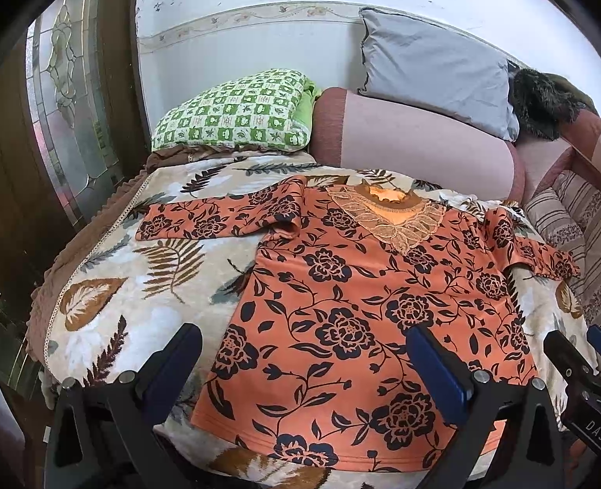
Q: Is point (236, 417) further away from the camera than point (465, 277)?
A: no
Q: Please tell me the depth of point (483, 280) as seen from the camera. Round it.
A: about 0.37 m
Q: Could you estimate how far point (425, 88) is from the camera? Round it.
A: about 0.60 m
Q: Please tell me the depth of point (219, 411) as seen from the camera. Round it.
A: about 0.21 m
